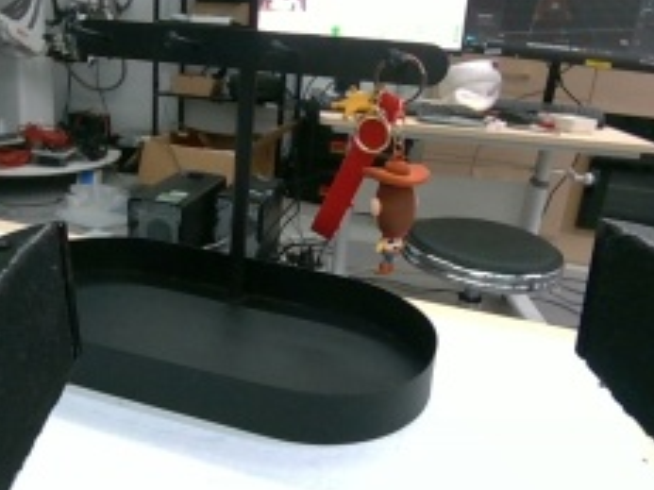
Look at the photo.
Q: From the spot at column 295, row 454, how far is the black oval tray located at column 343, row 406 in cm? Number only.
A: 3
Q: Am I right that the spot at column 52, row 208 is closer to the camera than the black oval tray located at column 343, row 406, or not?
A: Nope.
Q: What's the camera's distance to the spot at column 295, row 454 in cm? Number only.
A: 30
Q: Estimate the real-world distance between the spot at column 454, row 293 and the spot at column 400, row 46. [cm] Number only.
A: 189
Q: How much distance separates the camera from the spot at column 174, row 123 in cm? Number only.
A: 336
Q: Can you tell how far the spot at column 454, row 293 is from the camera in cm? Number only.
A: 219
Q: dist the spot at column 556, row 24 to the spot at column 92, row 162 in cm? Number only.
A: 209
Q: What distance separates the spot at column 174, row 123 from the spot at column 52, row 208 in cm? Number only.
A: 100
